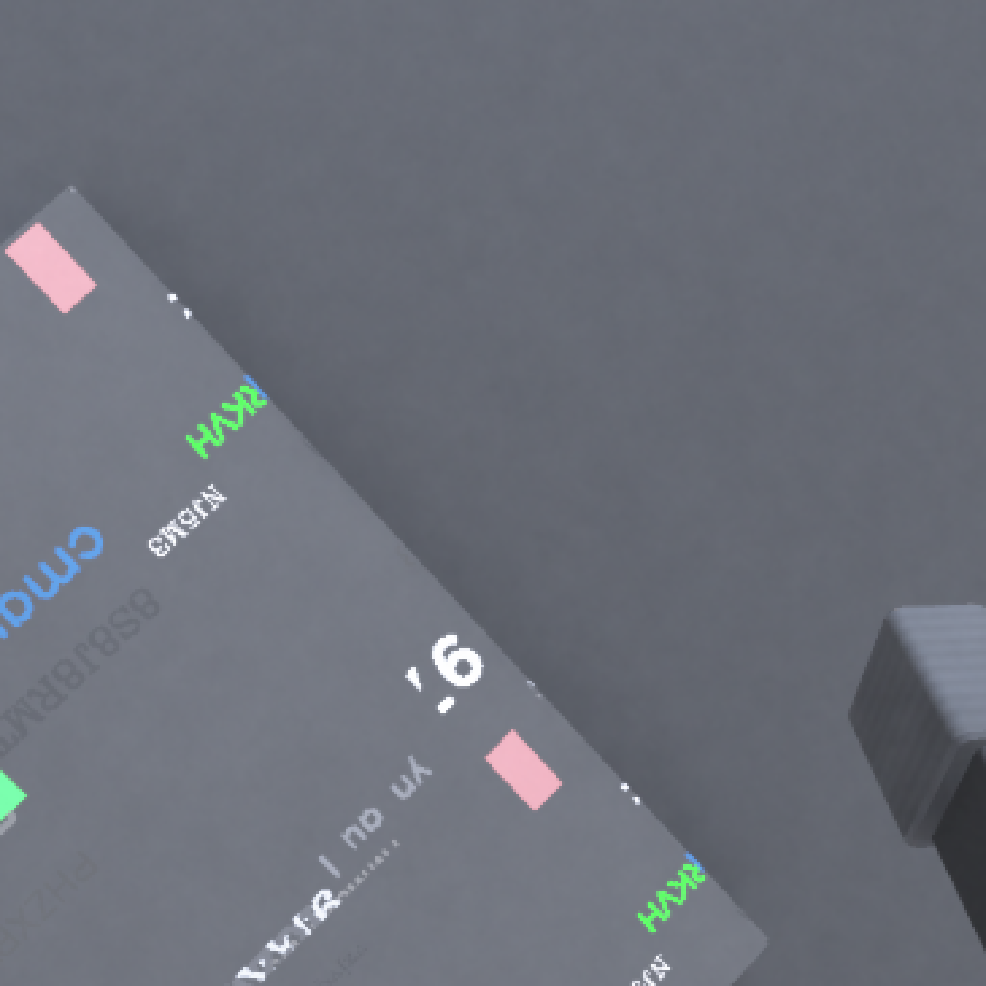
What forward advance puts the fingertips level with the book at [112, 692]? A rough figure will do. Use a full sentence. The axial distance from the jaws to the book at [112, 692] is 6 cm.
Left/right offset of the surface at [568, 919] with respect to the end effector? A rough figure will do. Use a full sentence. To be in line with the surface at [568, 919], the fingertips should slide 4 cm right.
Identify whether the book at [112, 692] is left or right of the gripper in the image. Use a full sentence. Relative to the gripper, the book at [112, 692] is on the left.
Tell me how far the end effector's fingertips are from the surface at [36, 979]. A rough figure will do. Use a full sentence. Distance from the claw tips to the surface at [36, 979] is estimated at 15 cm.
